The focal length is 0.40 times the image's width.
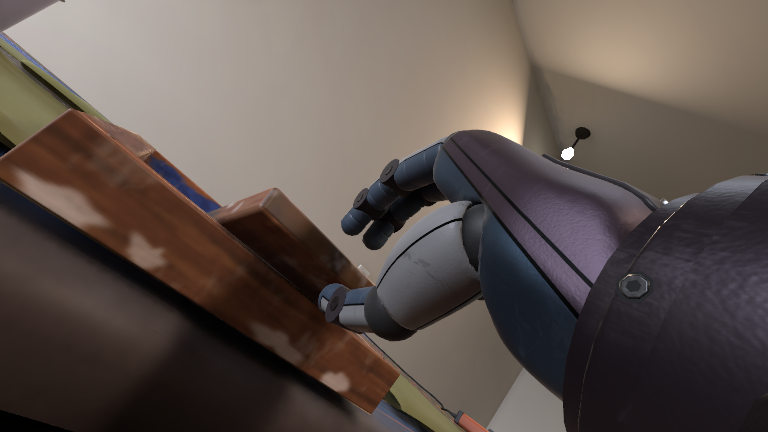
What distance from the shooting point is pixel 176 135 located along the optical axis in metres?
1.123

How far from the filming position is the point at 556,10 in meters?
1.791

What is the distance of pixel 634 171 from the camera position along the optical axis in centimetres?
222.2

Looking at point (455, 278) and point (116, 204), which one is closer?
point (455, 278)

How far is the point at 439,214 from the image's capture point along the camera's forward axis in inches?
3.24

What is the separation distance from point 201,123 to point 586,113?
2.227 metres

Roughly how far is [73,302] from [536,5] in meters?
2.323

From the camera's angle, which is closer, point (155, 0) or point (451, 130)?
point (155, 0)

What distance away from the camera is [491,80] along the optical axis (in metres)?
1.947

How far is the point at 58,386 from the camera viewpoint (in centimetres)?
11.1

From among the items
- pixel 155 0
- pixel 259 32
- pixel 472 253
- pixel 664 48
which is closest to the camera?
pixel 472 253

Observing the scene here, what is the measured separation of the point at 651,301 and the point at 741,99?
2.326m

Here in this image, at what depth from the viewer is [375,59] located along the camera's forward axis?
149.1 centimetres

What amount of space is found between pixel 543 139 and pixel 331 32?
5.663 ft

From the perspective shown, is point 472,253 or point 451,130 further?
point 451,130

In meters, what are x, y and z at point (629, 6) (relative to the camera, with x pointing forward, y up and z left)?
(1.568, 1.007, -1.180)

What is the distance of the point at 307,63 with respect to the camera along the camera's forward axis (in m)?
1.324

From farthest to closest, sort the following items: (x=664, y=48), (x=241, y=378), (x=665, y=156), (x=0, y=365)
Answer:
(x=665, y=156)
(x=664, y=48)
(x=241, y=378)
(x=0, y=365)

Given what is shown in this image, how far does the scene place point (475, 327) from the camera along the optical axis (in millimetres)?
2354

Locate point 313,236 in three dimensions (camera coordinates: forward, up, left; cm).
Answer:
(15.7, -1.0, 3.4)

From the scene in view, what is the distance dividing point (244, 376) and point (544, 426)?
3123 millimetres

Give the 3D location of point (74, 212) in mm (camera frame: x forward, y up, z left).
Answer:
(117, 1, 111)

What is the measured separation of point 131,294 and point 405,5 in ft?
5.695
